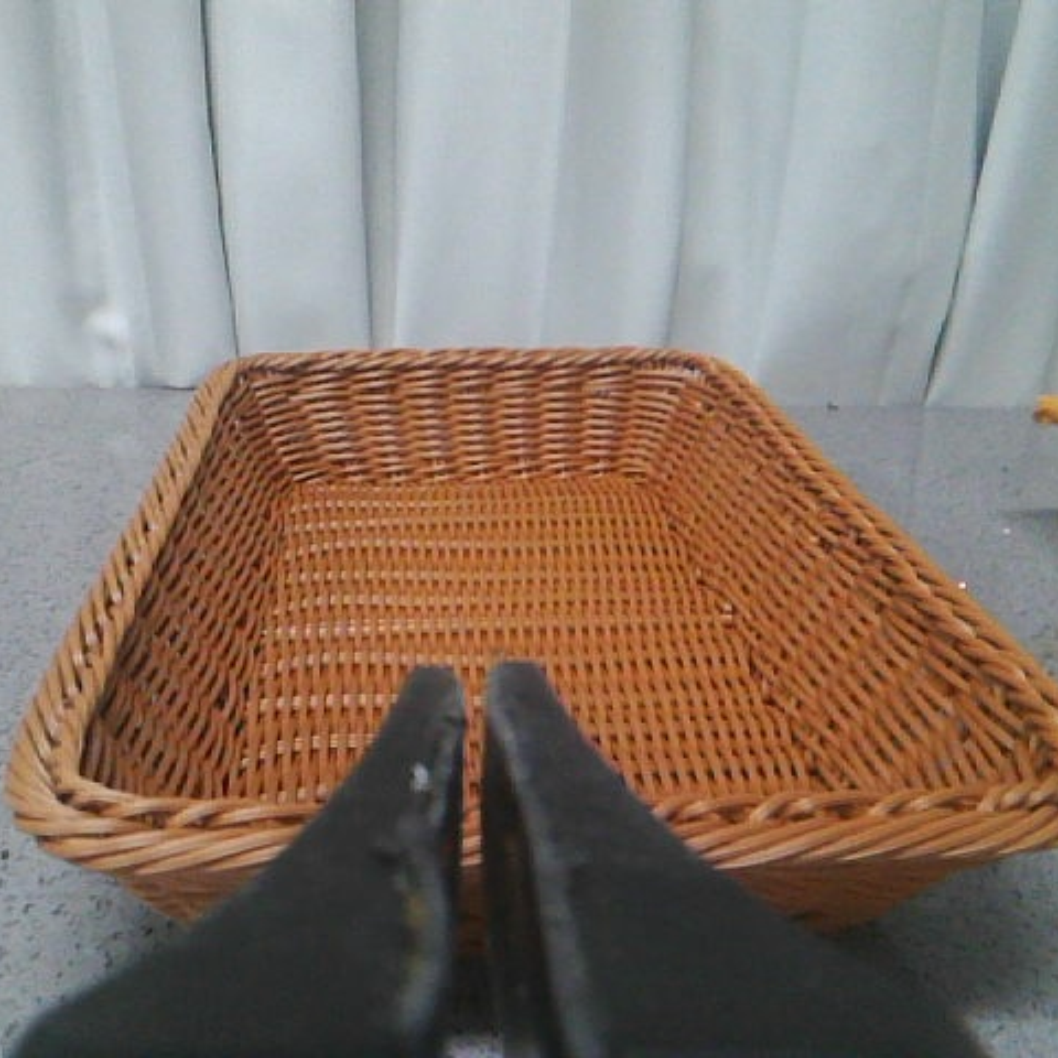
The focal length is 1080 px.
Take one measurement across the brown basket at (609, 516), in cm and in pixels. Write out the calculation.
True size ≈ 24.5 cm
Edge pixels: (71, 629), (1012, 641)
Size in pixels = sqrt((1012 - 71)^2 + (641 - 629)^2) = 941 px
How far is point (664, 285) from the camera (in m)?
0.67
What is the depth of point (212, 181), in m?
0.63
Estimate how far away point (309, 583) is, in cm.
42.1
